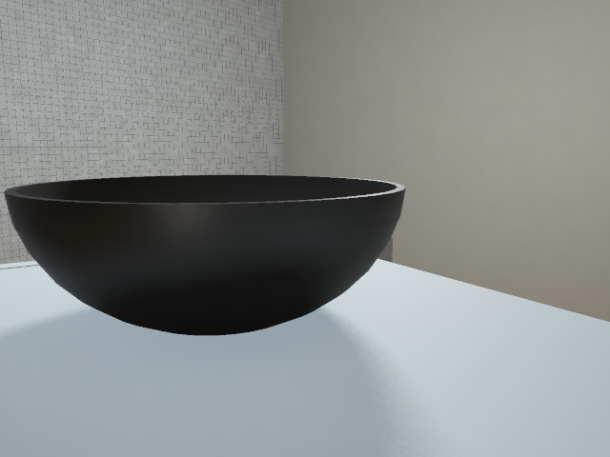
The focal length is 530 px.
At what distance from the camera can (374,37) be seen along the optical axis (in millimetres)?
3369

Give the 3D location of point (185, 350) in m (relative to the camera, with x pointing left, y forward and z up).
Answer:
(0.037, 0.163, -0.038)

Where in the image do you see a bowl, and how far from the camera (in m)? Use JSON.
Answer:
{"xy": [206, 245], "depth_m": 0.133}

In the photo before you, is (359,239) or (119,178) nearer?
(359,239)

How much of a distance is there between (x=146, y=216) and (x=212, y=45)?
3.427 meters

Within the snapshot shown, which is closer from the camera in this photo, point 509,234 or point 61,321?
point 61,321

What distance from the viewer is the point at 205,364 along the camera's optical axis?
15.3 cm

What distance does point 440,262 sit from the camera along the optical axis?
326.8cm

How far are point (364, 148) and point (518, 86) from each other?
103.3 centimetres

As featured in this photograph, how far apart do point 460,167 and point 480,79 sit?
506mm

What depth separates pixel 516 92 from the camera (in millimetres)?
2874

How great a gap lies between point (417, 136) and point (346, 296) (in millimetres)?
3173

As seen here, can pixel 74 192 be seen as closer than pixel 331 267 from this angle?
No

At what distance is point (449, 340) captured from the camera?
172 mm

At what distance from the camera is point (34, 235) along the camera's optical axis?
0.484ft

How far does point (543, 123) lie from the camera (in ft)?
9.206

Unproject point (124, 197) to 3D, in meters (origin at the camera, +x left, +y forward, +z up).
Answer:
(0.083, 0.242, 0.014)

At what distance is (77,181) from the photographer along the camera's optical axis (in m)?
0.222
